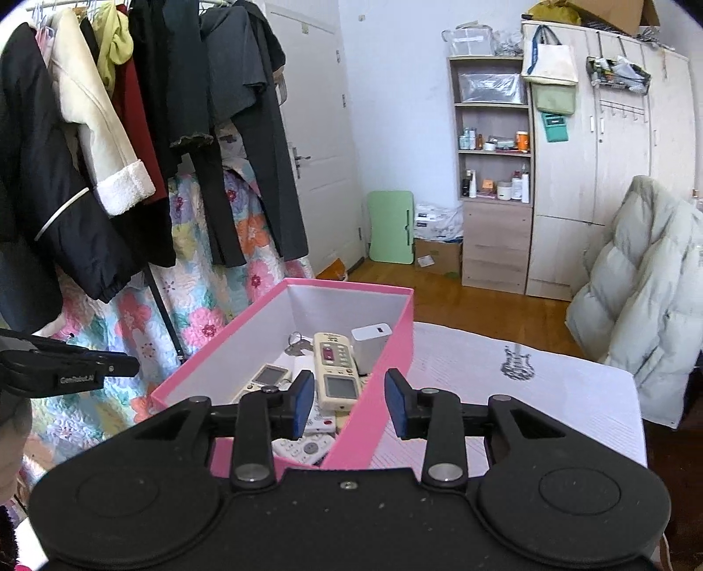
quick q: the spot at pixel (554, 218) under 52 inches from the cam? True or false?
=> false
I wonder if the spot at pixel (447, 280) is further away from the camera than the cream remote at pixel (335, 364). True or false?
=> true
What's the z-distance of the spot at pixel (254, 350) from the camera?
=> 18.2 inches
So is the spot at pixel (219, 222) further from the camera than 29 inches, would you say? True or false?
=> true
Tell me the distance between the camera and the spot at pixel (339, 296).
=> 19.3 inches
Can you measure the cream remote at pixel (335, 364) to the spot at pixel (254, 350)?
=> 5.0 inches
